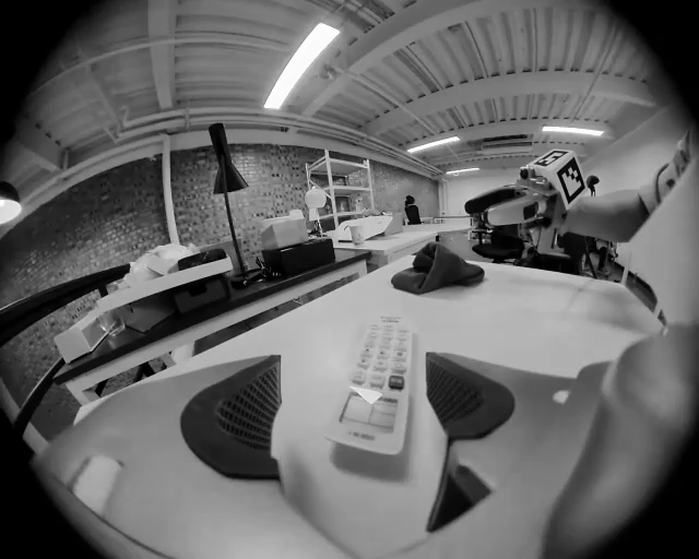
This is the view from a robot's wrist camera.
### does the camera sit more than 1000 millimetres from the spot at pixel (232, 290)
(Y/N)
N

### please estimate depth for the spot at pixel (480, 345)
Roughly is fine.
138 millimetres

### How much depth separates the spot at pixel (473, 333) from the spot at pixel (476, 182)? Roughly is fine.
4402 millimetres

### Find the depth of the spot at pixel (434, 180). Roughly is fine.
5817 millimetres

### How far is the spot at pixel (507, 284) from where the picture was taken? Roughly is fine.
240 millimetres

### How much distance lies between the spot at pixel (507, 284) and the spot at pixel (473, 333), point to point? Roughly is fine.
178 millimetres

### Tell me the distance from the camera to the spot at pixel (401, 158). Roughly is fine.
4000 millimetres

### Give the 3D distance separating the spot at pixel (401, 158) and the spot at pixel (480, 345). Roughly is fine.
5277 millimetres

